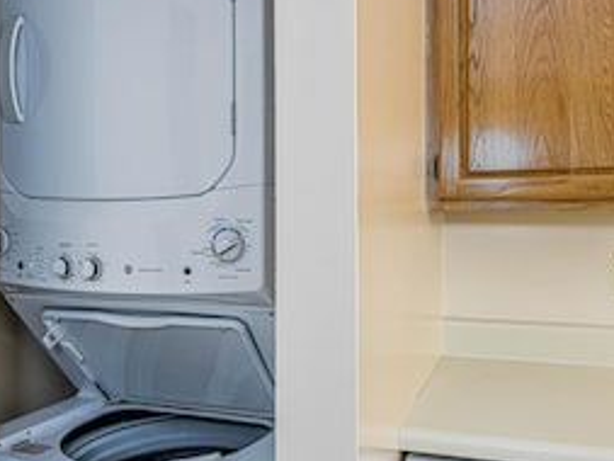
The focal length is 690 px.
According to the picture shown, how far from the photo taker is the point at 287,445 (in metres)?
1.14

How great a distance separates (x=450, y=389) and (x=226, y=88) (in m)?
0.84

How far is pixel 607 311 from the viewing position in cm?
177

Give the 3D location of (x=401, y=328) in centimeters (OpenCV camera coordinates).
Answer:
(20, 20, 143)

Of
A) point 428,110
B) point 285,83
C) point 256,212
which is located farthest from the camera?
point 428,110

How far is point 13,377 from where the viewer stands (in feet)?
6.58

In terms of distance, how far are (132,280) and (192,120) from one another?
356mm

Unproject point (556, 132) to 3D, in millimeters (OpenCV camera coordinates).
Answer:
(580, -228, 1535)

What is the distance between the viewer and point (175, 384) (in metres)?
1.80

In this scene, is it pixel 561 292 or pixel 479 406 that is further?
pixel 561 292

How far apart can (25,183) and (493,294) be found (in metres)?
1.23

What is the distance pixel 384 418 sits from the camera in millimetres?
1249

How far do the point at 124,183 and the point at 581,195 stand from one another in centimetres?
101

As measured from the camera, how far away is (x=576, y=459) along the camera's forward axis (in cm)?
120

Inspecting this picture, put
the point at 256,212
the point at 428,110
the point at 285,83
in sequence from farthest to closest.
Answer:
the point at 428,110
the point at 256,212
the point at 285,83

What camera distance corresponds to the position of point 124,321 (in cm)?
161

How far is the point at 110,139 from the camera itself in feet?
4.82

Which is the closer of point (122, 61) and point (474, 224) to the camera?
point (122, 61)

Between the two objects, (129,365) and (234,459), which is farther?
(129,365)

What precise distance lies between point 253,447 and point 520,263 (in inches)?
34.2

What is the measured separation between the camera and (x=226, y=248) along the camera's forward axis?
135cm

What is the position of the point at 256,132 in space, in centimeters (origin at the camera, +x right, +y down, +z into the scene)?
(-9, -19, 132)

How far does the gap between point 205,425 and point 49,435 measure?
37cm
